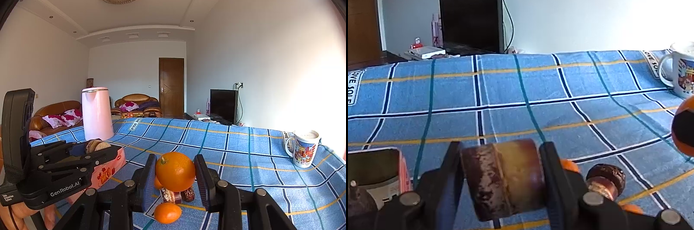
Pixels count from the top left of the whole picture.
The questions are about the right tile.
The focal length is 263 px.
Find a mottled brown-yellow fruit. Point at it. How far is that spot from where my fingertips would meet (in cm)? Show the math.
Where the fingertips would meet: at (501, 151), depth ≈ 13.1 cm
Mottled brown-yellow fruit: at (504, 182), depth ≈ 9.2 cm
Ahead = object depth - fingertip depth = 9.2 - 13.1 = -3.9 cm
Right of the fingertips ≈ 0.1 cm
Down from the fingertips ≈ 0.2 cm
Distance = √(ahead² + right² + down²) = √((-3.9)² + 0.1² + 0.2²) = 3.9 cm
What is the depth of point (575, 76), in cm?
47.2
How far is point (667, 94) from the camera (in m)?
0.448
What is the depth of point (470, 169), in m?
0.094
